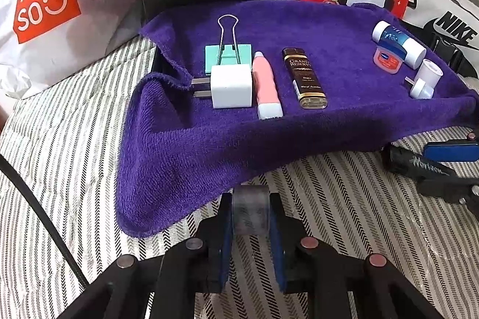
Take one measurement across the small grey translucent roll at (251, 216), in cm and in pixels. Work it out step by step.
Physical span ≈ 2.8 cm
Endpoints: (251, 184), (251, 235)
Span in pixels = 235 - 184 = 51 px
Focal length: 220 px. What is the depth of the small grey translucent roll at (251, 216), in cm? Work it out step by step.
Depth = focal length · physical span / span in pixels = 220 · 2.8 / 51 = 12.1 cm
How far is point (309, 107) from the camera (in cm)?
16.5
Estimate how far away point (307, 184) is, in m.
0.13
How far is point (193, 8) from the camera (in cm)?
22.0
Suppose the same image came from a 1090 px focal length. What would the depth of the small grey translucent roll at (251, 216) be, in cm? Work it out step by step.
Depth = focal length · physical span / span in pixels = 1090 · 2.8 / 51 = 59.8 cm
